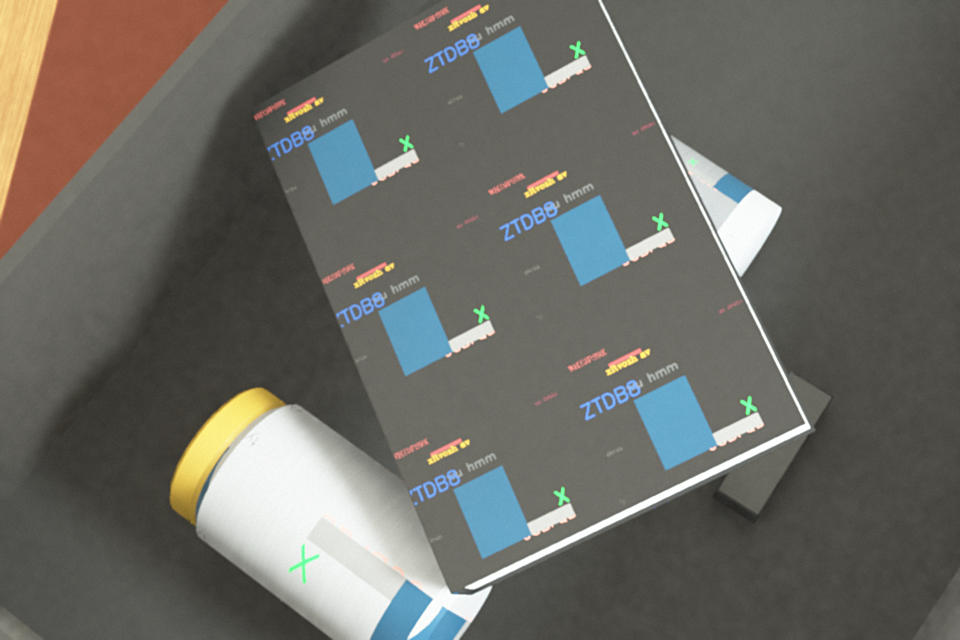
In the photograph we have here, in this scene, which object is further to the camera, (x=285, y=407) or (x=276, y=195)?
(x=276, y=195)

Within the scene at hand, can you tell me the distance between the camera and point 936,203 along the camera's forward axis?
34.55 inches

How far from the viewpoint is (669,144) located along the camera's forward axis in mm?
695

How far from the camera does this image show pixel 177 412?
846 millimetres

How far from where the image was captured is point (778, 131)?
89.1 centimetres

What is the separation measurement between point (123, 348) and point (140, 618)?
0.430 feet

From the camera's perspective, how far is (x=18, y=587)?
2.687ft

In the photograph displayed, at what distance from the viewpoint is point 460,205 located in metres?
0.719

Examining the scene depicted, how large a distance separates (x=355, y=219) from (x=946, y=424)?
314 mm

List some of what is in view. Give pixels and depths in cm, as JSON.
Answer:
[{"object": "book", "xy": [525, 279], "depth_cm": 70.5}]

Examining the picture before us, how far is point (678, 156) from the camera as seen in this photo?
2.369 feet

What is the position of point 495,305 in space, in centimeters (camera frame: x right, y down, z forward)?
(0.6, -0.6, 70.7)

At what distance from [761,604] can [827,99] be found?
0.267m

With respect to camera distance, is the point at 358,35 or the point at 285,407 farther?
the point at 358,35

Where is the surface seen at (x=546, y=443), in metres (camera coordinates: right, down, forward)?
(0.027, 0.049, 0.691)

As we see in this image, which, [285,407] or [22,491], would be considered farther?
[22,491]

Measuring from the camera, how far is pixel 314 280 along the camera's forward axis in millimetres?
867

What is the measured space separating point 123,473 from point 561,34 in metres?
0.307
